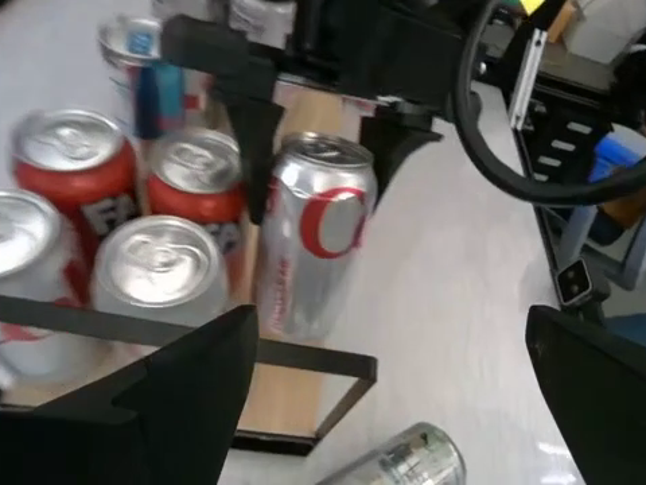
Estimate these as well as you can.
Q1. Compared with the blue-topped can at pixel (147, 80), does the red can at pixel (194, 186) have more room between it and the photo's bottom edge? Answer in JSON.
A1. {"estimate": "no"}

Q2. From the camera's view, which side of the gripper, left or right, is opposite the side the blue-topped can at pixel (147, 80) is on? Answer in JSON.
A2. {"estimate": "right"}

